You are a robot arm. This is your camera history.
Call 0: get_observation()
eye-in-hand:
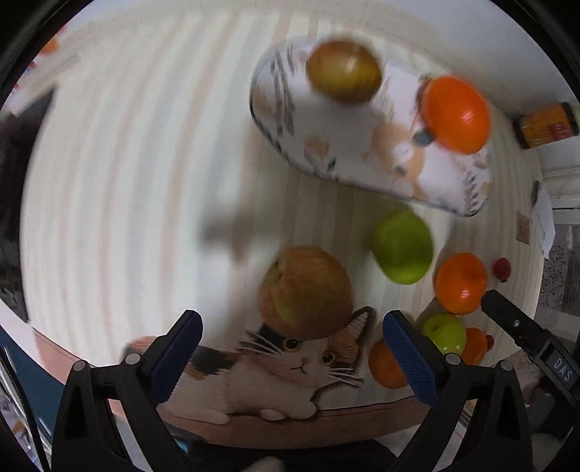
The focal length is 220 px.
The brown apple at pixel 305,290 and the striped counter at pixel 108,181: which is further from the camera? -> the striped counter
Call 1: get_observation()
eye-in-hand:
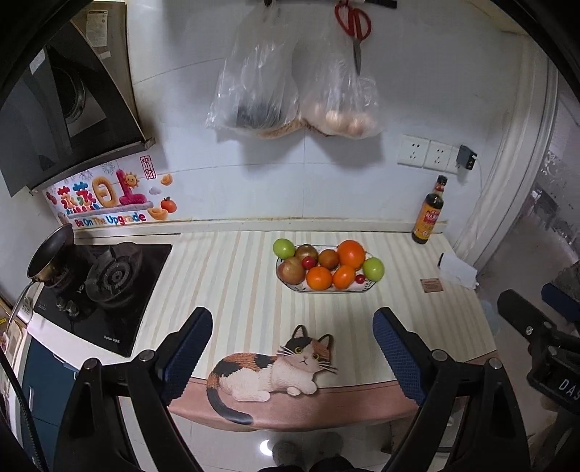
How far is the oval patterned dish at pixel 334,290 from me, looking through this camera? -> 0.542 m
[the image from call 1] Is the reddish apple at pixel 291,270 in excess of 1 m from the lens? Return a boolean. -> false
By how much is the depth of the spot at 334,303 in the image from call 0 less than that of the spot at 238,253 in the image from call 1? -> 0.507 m
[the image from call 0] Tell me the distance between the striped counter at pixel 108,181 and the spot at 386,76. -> 0.300 m
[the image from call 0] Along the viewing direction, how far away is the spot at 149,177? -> 0.160 m
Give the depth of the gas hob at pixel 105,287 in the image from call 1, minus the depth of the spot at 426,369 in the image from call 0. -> 0.445 m
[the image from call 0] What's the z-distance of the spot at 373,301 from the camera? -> 0.190 m
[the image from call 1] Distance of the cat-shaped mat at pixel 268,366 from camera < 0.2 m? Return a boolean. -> false
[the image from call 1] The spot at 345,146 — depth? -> 0.518 m
